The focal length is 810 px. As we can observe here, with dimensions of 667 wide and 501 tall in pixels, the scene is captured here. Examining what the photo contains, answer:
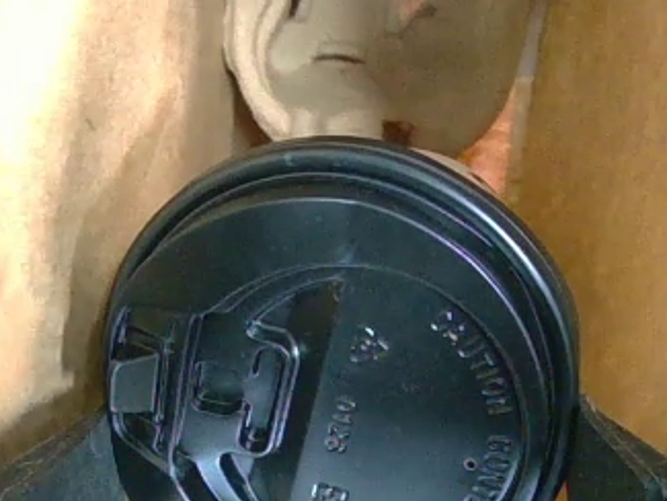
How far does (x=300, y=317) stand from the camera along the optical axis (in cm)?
13.0

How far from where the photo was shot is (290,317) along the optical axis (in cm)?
13.0

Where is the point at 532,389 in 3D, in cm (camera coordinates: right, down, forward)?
(3.2, 2.2, 12.5)

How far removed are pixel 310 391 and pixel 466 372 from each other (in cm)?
2.6

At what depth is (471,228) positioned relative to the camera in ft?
0.416

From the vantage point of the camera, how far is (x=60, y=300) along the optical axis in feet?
0.446

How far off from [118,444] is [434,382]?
5.6 cm

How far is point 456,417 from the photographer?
0.128 meters

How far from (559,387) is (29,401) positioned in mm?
85

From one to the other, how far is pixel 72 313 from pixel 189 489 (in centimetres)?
3.6

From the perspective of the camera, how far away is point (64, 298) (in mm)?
137

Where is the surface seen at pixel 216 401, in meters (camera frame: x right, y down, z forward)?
(-0.019, 0.025, 0.134)

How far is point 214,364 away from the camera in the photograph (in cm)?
13.3

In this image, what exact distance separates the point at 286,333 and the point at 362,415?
0.018 meters

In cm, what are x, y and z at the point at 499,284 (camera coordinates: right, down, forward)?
(2.6, 0.5, 12.3)

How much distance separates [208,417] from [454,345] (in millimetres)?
43

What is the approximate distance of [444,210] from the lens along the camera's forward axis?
0.127 metres

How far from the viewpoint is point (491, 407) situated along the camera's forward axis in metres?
0.127
